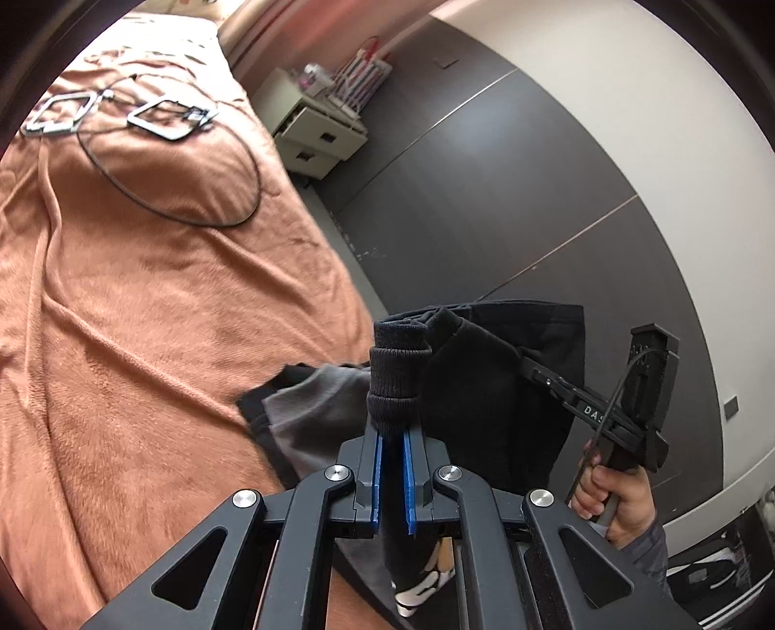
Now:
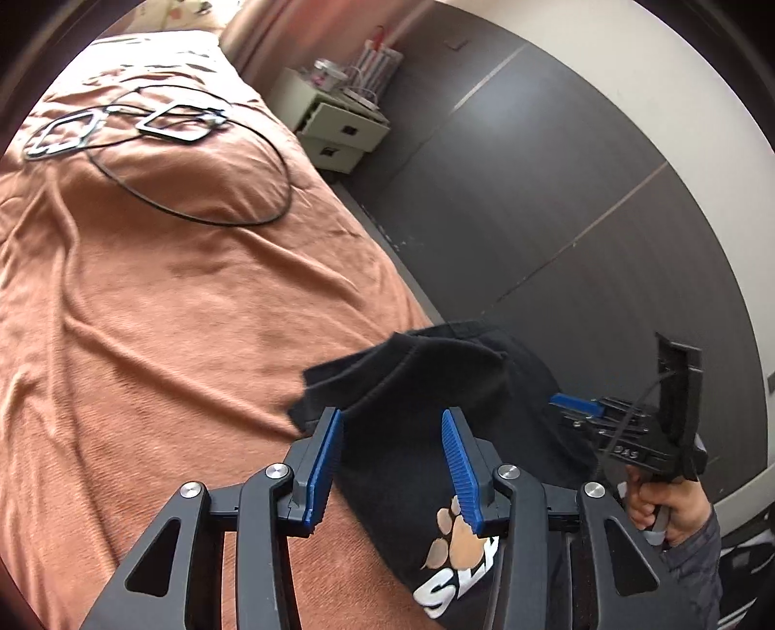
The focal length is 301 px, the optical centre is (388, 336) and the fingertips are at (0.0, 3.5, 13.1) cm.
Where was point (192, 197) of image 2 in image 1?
[168, 195]
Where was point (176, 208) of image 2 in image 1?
[152, 204]
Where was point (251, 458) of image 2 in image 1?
[201, 442]
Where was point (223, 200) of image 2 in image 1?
[195, 200]
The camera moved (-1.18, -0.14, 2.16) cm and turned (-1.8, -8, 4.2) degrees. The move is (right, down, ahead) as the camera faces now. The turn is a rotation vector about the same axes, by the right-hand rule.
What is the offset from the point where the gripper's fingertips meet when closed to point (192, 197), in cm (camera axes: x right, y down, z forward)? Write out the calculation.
In image 1: (168, 195)
Lens distortion: too large to triangulate
Depth ≈ 20.6 cm
Right of the camera ≈ -17.6 cm
Down from the camera ≈ -12.5 cm
Offset = (right, down, depth) − fingertips = (-17.6, -12.5, 20.6) − (0.0, 3.5, 13.1) = (-17.6, -16.0, 7.5) cm
Between the fingers? no
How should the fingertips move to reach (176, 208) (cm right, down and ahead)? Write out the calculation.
In image 1: (152, 204)
Lens distortion: too large to triangulate
Depth ≈ 19.7 cm
Right of the camera ≈ -18.7 cm
Down from the camera ≈ -11.3 cm
Offset = (right, down, depth) − fingertips = (-18.7, -11.3, 19.7) − (0.0, 3.5, 13.1) = (-18.7, -14.8, 6.6) cm
Between the fingers? no
